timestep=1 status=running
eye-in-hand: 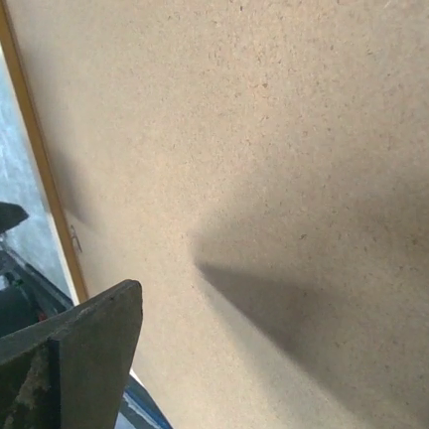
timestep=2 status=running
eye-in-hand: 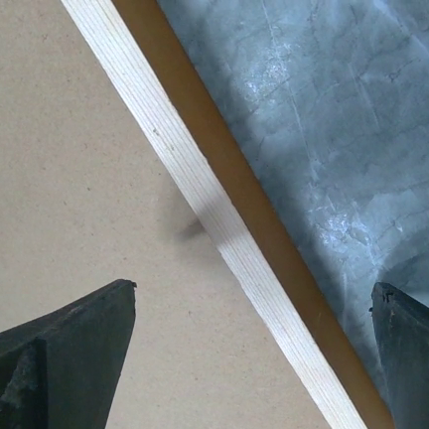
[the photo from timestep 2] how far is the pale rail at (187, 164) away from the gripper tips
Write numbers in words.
Two inches
